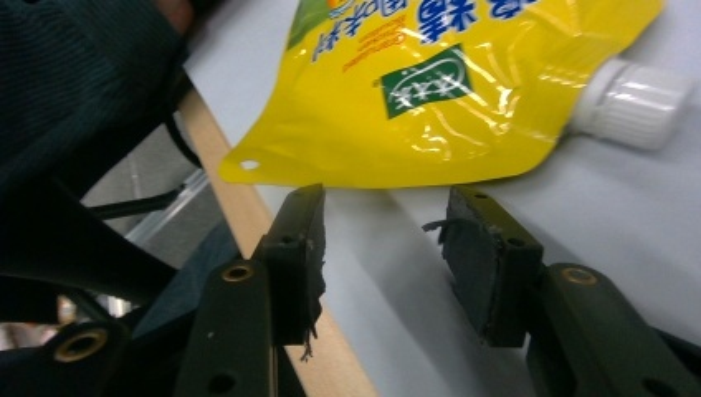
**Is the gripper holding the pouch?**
No, the gripper's jaws are open and empty.

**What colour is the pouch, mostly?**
Bright yellow

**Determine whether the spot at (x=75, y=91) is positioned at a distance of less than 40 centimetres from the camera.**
yes

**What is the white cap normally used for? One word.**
Sealing

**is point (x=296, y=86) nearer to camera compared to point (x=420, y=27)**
no

